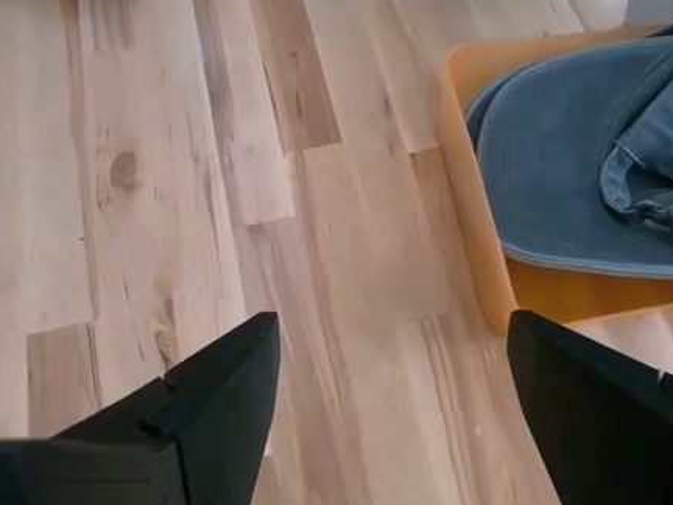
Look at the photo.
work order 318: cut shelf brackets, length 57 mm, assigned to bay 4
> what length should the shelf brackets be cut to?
they should be cut to 57 mm.
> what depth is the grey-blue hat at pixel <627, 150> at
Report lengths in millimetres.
310
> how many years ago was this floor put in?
i can't tell the floor's age from a photo.
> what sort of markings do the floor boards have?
they have streaky grain lines with some darker knots.
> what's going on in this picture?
a black two-fingered gripper is over a light wood floor, with a blue cap sitting in an orange container on the right.
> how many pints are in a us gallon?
8 pints
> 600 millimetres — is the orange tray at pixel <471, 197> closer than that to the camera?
yes
